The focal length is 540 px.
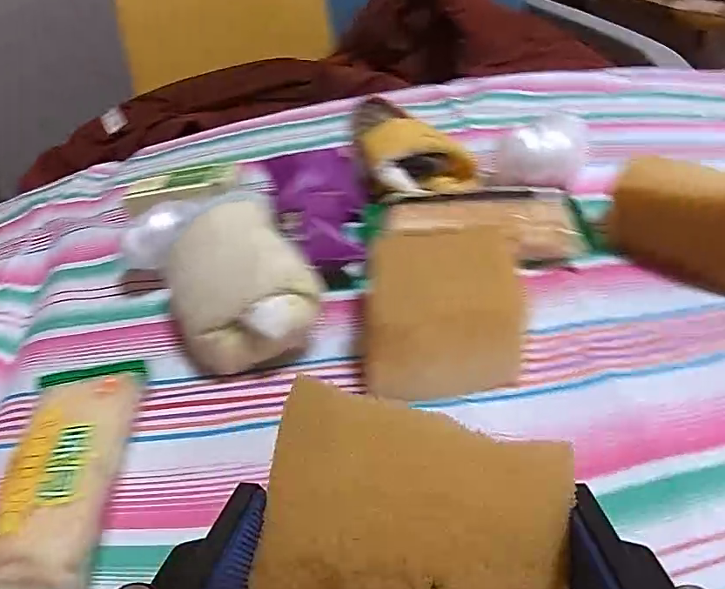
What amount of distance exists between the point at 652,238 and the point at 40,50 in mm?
1082

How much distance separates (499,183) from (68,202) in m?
0.34

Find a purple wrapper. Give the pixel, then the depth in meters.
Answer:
(318, 197), 0.250 meters

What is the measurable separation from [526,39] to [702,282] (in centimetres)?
60.9

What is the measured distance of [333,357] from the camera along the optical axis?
0.685ft

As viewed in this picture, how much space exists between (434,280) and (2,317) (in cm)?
27.7

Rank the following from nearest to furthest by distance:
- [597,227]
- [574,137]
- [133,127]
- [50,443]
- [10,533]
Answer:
[10,533], [50,443], [597,227], [574,137], [133,127]

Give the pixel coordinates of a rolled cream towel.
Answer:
(239, 284)

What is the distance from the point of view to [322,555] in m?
0.09

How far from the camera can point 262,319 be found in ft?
0.60

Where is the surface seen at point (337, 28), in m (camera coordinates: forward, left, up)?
(0.884, 0.054, 0.485)

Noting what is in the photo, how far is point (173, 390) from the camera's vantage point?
0.678ft

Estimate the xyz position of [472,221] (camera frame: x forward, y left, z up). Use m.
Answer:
(0.237, -0.049, 0.033)

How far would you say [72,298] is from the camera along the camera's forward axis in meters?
0.28

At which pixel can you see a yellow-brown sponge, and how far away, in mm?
(414,549), 89 mm

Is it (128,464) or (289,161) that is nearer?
(128,464)

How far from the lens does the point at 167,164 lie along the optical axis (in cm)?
41.2

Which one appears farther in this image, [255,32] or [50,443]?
[255,32]

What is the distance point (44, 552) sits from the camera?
0.424 feet

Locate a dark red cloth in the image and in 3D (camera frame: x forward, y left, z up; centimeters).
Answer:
(422, 28), at (76.4, -8.6, 42.2)

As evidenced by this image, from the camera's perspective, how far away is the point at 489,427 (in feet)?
0.56
